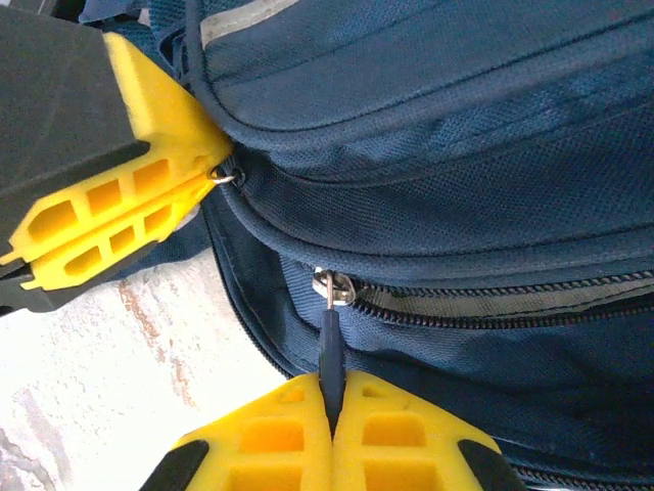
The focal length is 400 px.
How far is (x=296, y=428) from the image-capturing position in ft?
0.233

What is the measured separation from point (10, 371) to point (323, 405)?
30.7cm

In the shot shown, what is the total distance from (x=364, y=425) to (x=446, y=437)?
1.4cm

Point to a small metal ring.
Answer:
(220, 179)

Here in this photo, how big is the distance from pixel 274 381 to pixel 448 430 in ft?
0.533

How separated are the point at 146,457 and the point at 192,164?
0.206 m

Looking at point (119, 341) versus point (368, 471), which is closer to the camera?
point (368, 471)

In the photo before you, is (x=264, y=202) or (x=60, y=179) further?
(x=264, y=202)

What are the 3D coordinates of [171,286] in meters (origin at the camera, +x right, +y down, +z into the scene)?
(-0.100, 0.026, 0.251)

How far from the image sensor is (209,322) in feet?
0.774

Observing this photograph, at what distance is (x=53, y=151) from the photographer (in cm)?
7.4

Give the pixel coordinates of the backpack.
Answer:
[460, 123]

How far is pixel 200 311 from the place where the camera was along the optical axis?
0.240 meters

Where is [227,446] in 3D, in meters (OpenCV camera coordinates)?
(-0.016, 0.032, 0.063)

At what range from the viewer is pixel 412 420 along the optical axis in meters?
0.071

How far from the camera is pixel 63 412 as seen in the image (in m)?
0.255

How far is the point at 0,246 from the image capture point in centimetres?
7.0

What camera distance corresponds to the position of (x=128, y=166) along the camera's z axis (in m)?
0.084

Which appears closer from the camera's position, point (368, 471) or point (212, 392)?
point (368, 471)
